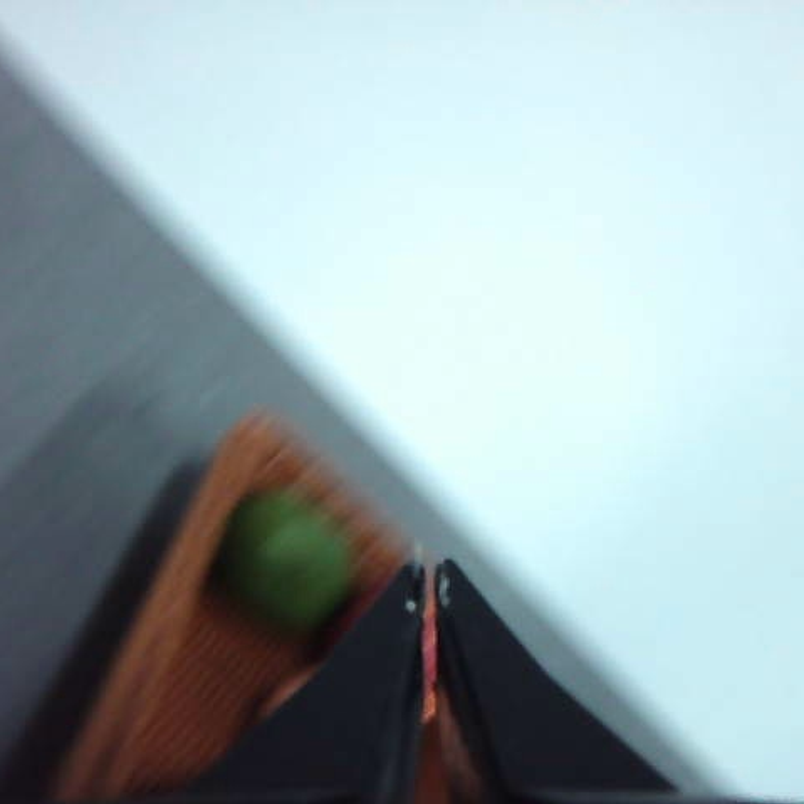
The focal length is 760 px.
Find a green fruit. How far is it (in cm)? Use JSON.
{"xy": [286, 558], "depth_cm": 35.3}
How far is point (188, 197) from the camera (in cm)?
68.9
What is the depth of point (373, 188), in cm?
68.9
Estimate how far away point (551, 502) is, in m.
0.822
